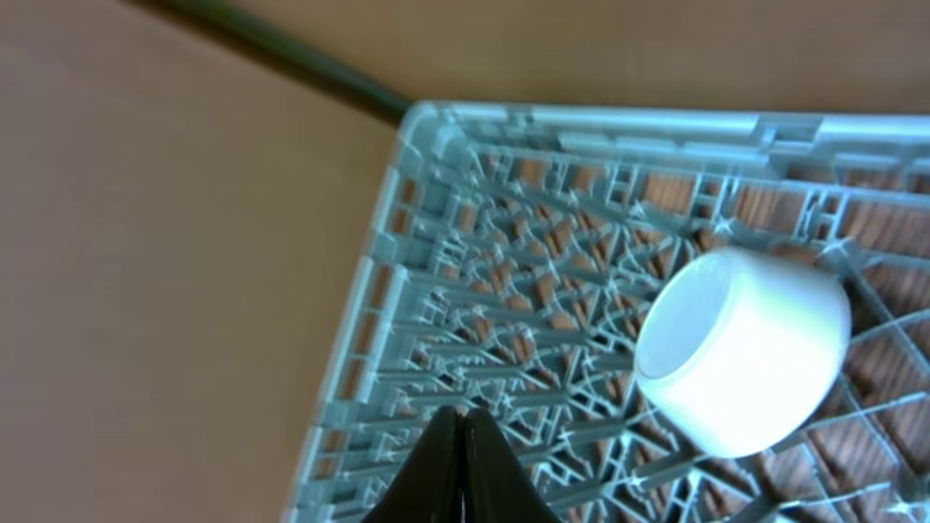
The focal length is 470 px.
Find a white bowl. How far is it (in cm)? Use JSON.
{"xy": [741, 349], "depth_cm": 21.8}
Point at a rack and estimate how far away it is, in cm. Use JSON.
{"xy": [480, 291], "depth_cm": 48.8}
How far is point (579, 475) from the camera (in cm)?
37.9
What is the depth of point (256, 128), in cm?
45.1
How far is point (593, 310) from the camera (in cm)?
39.2
